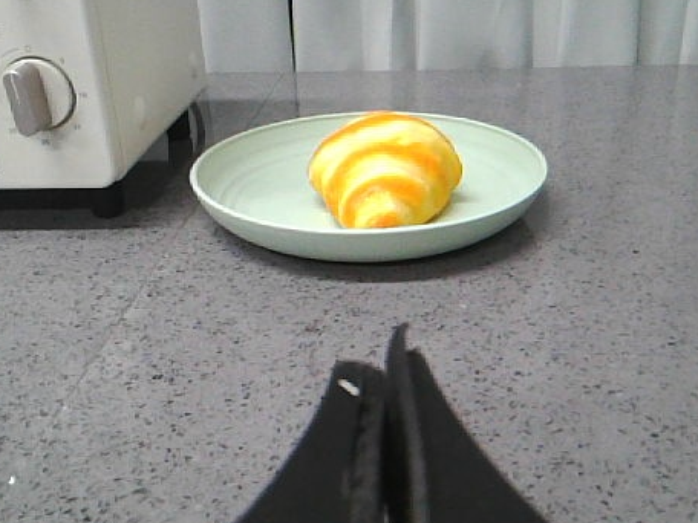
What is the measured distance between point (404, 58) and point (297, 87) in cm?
11.8

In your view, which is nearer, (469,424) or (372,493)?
(372,493)

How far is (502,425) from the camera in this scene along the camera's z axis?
0.258 meters

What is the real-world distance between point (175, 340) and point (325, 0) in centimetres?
48.5

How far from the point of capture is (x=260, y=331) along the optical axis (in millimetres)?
318

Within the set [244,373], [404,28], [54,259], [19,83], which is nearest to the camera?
[244,373]

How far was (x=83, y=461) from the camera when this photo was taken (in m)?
0.253

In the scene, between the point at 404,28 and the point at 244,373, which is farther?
the point at 404,28

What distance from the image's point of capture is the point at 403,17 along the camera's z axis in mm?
712

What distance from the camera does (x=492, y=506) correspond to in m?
0.076

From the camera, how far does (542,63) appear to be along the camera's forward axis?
2.385 feet

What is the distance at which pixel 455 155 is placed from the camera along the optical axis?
15.98 inches

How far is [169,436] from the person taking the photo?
0.262 meters

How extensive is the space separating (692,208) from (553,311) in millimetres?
145

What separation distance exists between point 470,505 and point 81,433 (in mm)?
218

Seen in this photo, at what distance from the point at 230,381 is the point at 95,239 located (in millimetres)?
157

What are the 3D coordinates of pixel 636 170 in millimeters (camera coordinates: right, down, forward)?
(181, -57, 469)

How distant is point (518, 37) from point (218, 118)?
0.307m

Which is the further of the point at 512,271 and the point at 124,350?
the point at 512,271

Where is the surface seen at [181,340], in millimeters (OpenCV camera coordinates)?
(-69, 32, 314)

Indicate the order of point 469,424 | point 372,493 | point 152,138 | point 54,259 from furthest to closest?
point 152,138 > point 54,259 > point 469,424 > point 372,493

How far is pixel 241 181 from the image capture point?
1.477 feet

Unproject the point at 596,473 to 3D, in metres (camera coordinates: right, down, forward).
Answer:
(0.076, 0.065, 0.237)
